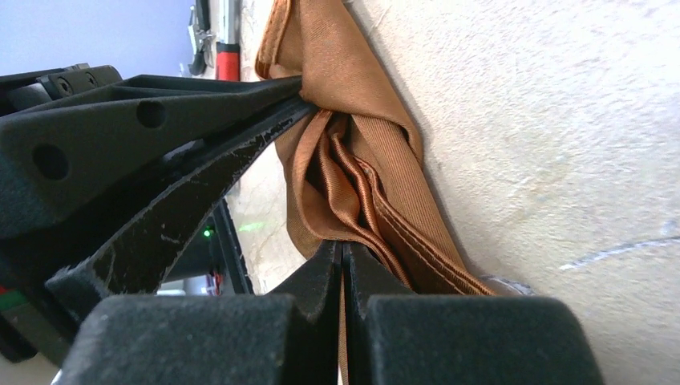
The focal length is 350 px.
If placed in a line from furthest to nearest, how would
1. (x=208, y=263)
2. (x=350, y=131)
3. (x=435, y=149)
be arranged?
(x=208, y=263)
(x=350, y=131)
(x=435, y=149)

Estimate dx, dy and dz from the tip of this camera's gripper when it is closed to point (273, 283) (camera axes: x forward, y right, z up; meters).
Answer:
(0.122, -0.056, -0.051)

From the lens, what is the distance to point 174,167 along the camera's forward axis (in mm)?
113

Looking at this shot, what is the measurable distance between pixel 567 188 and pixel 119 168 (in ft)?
0.363

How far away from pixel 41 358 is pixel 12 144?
5.3cm

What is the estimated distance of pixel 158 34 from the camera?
0.471 meters

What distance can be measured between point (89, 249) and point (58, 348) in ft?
0.080

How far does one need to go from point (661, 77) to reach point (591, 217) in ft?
0.097

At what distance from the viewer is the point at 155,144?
101 mm

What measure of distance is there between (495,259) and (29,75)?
0.157m

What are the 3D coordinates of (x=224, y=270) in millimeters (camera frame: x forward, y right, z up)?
(363, -127, -75)

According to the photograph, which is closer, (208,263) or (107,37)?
(208,263)

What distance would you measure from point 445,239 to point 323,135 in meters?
0.063

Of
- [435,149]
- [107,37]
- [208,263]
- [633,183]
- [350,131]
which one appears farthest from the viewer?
[107,37]

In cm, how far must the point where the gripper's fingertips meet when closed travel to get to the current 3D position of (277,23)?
10.0

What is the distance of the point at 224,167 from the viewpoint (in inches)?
4.80

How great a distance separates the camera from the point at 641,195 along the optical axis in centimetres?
6.8

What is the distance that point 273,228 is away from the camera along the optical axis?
0.258 metres

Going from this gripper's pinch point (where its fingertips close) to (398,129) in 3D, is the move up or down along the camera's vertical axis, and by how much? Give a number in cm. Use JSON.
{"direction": "up", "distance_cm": 3.9}

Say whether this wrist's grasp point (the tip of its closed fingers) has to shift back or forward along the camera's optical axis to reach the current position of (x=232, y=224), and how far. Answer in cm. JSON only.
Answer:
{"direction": "forward", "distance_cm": 22.0}

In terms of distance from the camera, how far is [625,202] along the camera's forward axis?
2.77 inches

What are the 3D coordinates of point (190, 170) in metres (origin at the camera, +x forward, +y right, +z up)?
(0.112, -0.050, 0.009)

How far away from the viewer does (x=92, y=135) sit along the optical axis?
8.4 cm

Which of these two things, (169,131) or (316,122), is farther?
(316,122)

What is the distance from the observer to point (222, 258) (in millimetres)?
367

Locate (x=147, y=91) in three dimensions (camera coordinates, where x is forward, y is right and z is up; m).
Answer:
(0.124, -0.072, 0.038)
